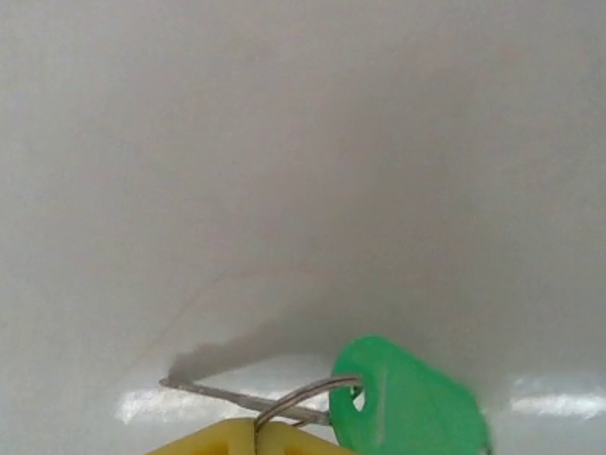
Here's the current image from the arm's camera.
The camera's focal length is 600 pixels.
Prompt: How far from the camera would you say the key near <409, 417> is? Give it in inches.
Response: ~4.6 inches

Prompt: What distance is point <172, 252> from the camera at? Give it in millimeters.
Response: ~128 millimeters

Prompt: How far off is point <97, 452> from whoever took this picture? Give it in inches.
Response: ~5.4 inches

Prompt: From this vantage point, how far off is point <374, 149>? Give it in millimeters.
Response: ~119 millimeters

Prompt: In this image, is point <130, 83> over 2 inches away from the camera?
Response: yes

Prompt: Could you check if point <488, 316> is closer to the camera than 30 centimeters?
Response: yes

